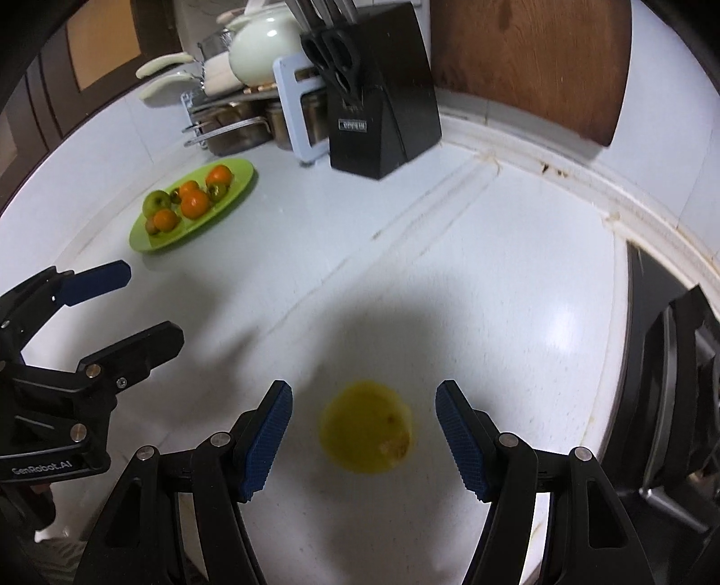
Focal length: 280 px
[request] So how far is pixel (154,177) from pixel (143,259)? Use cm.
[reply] about 34 centimetres
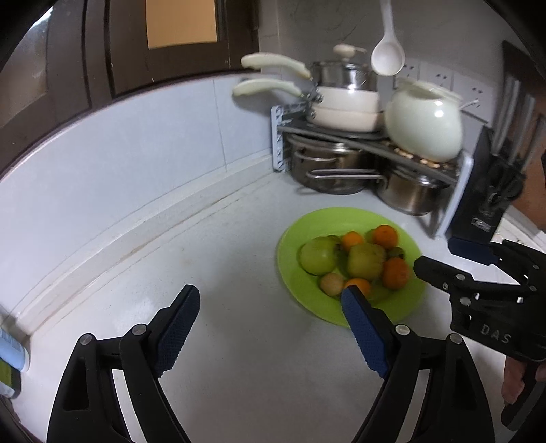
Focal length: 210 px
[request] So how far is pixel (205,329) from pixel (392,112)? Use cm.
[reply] about 42 centimetres
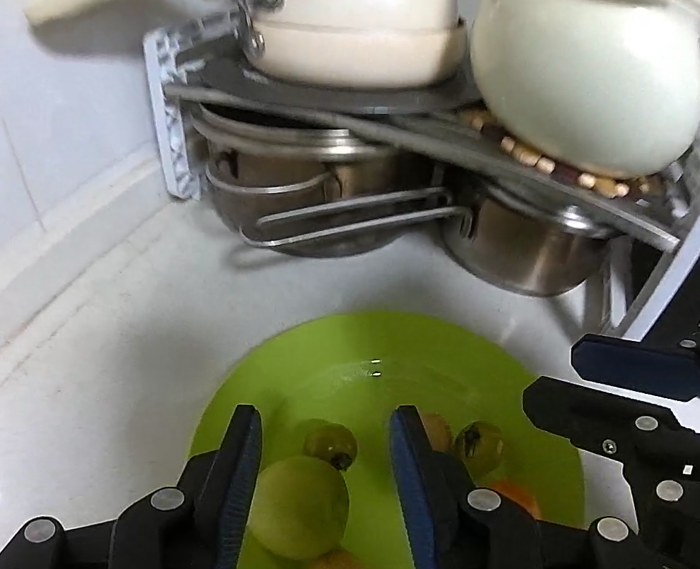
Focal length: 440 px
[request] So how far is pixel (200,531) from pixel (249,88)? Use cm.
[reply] about 28 centimetres
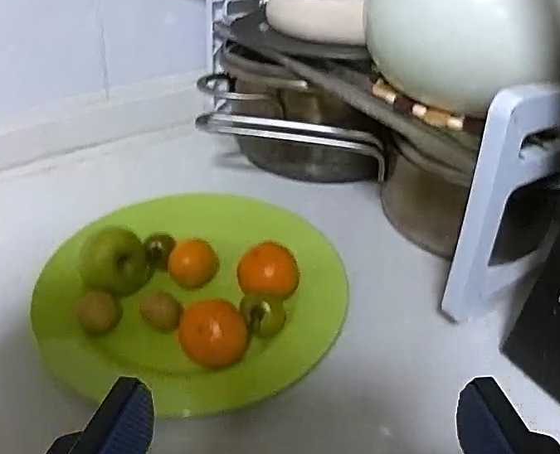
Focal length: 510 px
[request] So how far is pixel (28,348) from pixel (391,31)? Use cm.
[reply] about 32 centimetres
